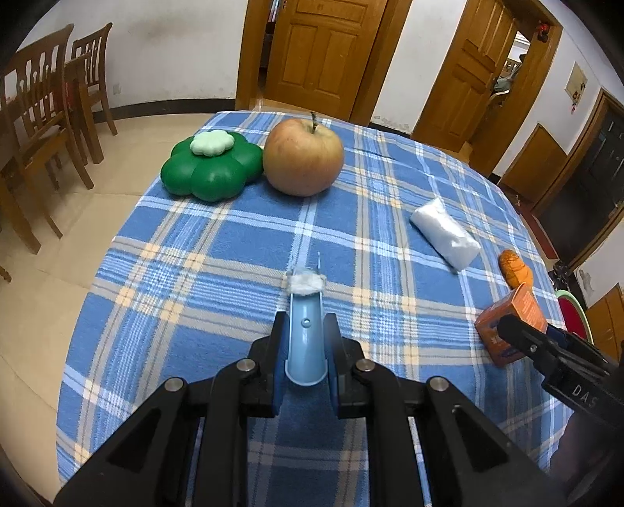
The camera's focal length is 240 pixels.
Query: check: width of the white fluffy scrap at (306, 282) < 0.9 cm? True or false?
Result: false
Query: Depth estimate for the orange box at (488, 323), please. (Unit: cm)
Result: Roughly 14.6 cm from the viewpoint.
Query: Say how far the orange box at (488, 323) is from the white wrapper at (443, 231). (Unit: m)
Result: About 0.090 m apart.
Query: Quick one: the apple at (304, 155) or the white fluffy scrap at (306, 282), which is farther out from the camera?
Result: Probably the apple.
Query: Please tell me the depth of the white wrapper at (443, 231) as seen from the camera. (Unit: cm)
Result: The depth is 18.9 cm.
